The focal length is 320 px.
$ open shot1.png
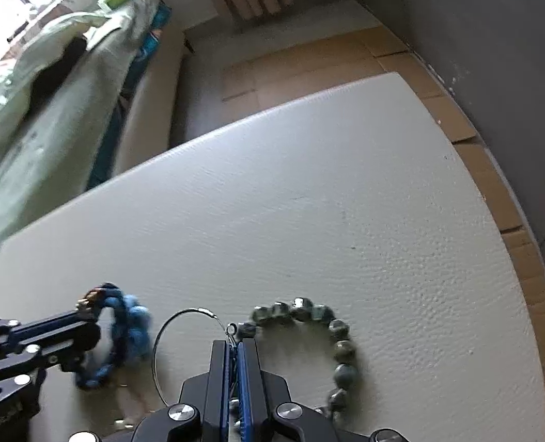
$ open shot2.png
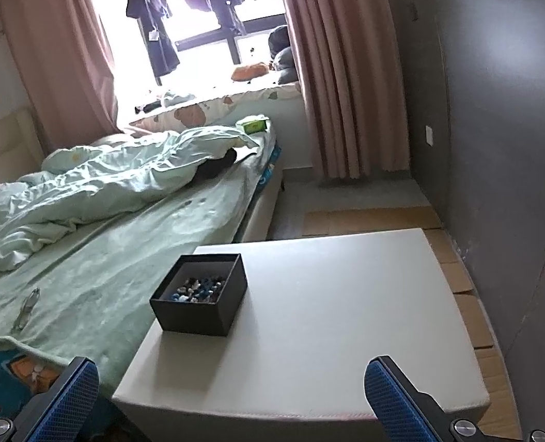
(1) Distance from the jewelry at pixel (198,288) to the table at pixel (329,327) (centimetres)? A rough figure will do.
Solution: It's about 19 cm.
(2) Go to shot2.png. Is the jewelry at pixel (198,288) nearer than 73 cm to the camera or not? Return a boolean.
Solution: True
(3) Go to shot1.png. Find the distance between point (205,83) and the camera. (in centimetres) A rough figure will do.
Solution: Looks like 117 cm.
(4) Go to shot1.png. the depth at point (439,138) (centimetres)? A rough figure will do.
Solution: 15 cm, roughly.
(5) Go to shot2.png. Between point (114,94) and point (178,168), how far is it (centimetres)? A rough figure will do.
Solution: Approximately 133 cm.
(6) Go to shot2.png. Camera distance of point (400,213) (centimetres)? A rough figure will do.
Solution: 151 cm from the camera.
